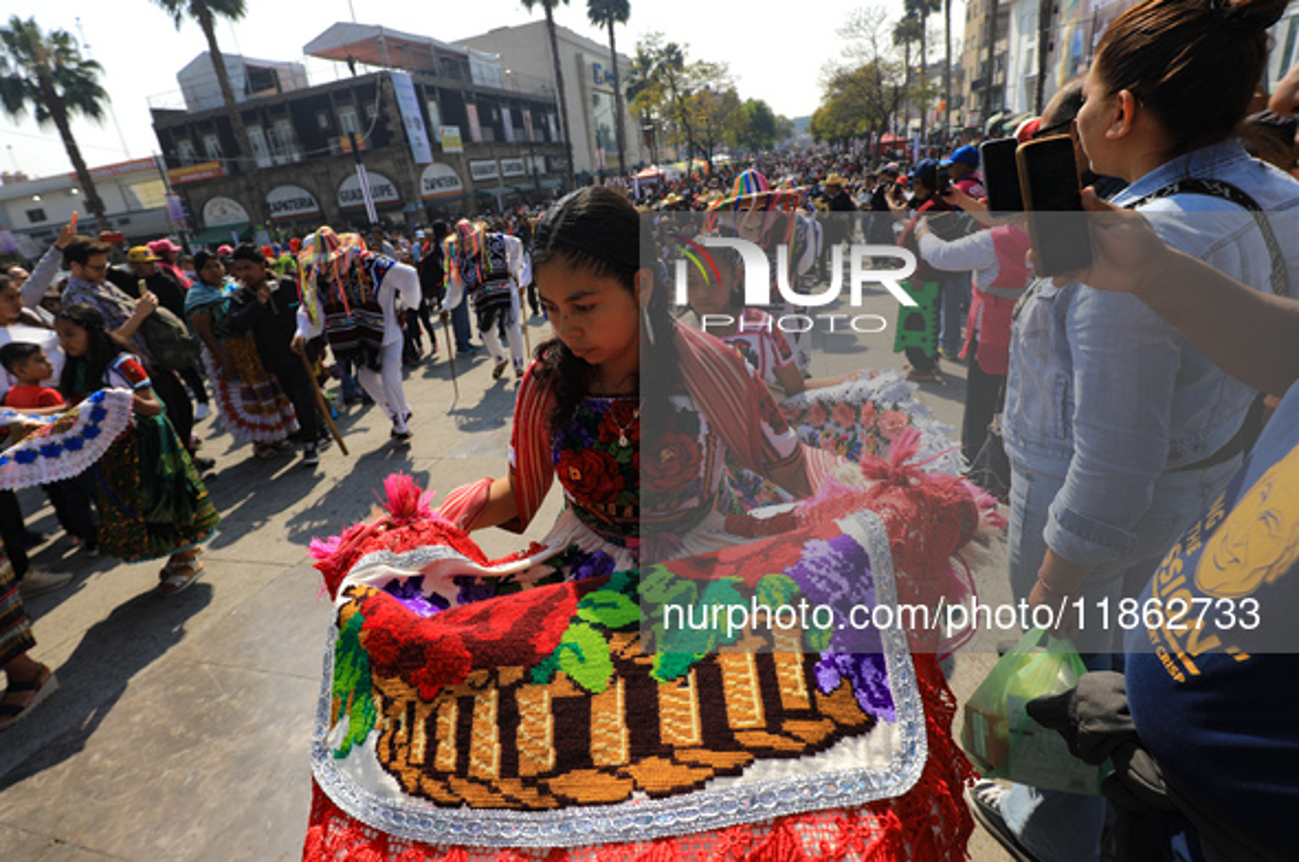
Could you check if the dancer in costume at (x=137, y=460) is closer to the camera than 6 m?
Answer: yep
What's the range from the camera to the smartphone at (x=1053, y=205), in meters?
Answer: approx. 0.93 m
I'd like to know which is nearer the camera: point (x=78, y=361) or point (x=772, y=671).
Answer: point (x=772, y=671)
Depth of point (x=458, y=684) from the viewer, in meters?
Answer: approx. 1.14 m
